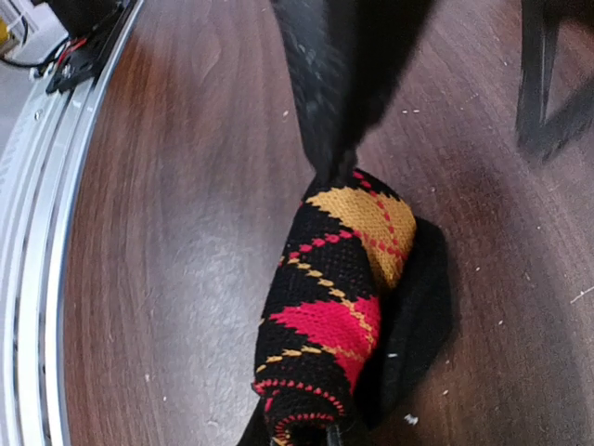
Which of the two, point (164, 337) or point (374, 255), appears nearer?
point (374, 255)

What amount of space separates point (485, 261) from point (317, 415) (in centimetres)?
8.6

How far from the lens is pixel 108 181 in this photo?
15.4 cm

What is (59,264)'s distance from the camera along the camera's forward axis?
137mm

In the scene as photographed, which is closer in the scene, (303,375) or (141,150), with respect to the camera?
(303,375)

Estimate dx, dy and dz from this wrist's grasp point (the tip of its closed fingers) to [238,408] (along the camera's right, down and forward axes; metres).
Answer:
(-0.025, 0.014, 0.007)

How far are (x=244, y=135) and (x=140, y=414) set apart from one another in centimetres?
13.6

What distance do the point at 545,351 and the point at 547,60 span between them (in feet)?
0.368

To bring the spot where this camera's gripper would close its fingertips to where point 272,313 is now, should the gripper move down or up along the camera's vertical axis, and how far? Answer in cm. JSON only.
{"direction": "up", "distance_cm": 3.1}

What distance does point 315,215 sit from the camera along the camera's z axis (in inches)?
3.51

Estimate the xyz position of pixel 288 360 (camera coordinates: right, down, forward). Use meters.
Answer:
(-0.003, 0.032, 0.068)

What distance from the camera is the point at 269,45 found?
0.587 ft

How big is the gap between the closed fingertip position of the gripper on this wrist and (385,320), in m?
0.035

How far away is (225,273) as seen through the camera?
12.1 centimetres

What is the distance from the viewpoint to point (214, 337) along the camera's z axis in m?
0.111

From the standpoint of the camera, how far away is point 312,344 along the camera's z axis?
0.229ft

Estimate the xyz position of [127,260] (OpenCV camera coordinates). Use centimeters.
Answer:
(-8.1, 1.9, 13.1)

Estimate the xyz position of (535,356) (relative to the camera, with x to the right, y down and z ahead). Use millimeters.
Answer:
(88, 51, 88)

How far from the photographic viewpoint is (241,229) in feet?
0.421

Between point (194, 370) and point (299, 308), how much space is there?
6.3 centimetres

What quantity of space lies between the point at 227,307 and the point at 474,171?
11.8cm

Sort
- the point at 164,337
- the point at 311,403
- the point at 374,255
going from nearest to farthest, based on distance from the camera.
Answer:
1. the point at 311,403
2. the point at 374,255
3. the point at 164,337

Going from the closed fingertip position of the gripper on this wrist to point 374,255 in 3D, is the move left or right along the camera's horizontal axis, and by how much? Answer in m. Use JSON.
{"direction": "right", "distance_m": 0.019}

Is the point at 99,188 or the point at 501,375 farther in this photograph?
the point at 99,188

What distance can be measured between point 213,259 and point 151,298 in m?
0.033

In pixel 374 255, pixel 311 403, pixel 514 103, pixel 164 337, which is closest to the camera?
pixel 311 403

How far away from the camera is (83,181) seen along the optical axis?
0.519ft
